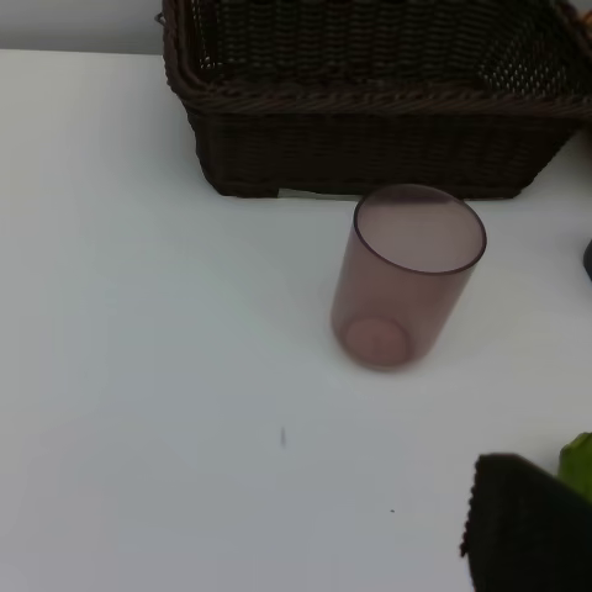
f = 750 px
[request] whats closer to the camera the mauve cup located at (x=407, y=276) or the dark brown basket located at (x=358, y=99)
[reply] the mauve cup
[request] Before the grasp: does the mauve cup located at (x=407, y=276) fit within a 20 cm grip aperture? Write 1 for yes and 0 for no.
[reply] 1
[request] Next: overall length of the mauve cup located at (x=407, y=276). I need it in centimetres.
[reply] roughly 10.6 cm
